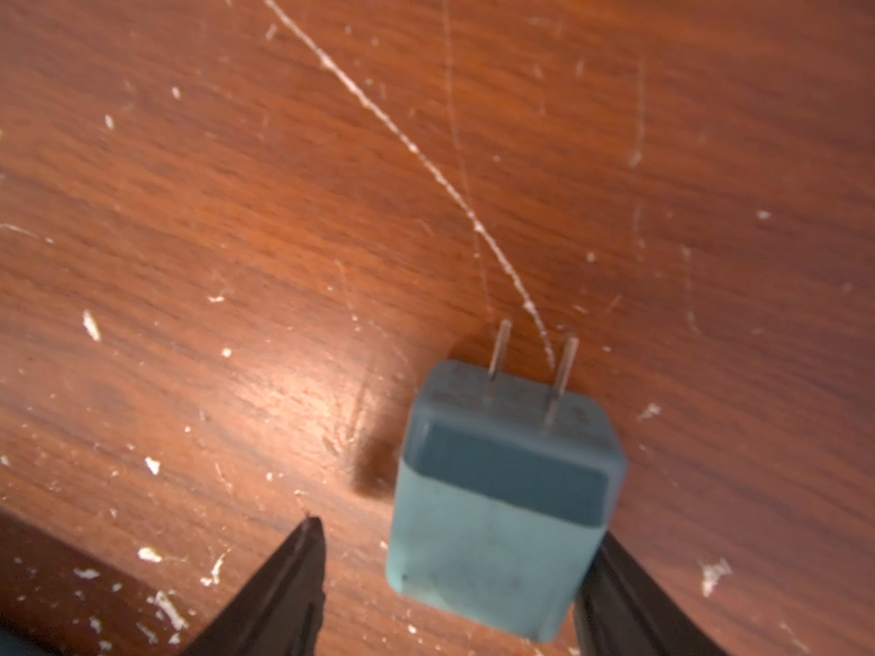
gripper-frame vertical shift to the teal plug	1.4in up
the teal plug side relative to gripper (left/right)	right
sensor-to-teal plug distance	2.8in
